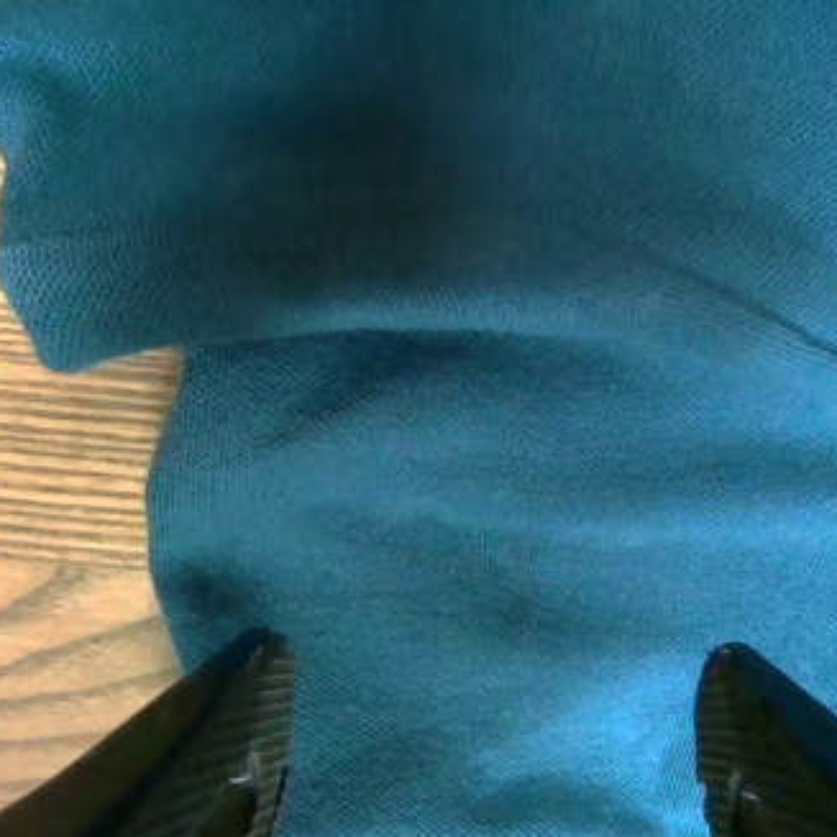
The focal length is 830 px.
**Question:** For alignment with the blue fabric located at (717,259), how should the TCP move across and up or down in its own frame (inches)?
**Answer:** right by 1.4 and up by 1.2

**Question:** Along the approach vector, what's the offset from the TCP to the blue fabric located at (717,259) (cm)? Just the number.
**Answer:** 5.7

